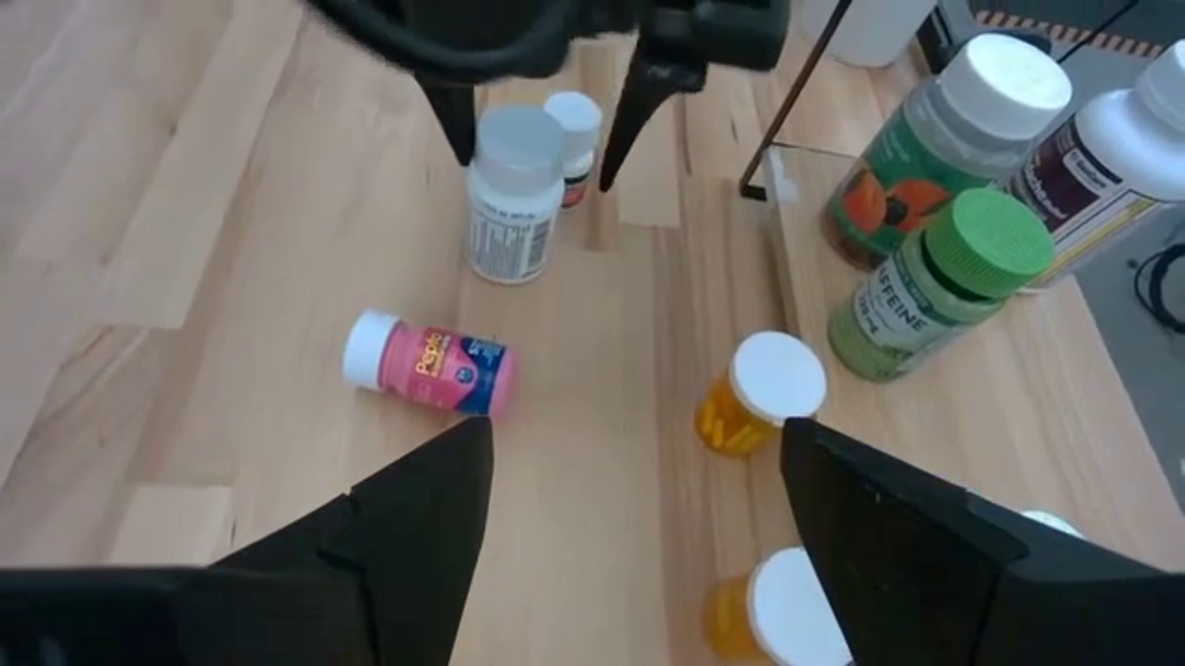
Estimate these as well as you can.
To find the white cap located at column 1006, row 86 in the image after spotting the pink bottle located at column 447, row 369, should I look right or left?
Right.
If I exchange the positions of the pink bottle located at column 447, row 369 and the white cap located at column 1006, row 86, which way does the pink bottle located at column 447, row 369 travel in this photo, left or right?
Right.
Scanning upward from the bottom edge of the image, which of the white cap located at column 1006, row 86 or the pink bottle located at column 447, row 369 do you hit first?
The pink bottle.
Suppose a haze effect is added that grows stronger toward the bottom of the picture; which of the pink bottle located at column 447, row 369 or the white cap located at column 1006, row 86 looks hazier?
The pink bottle.
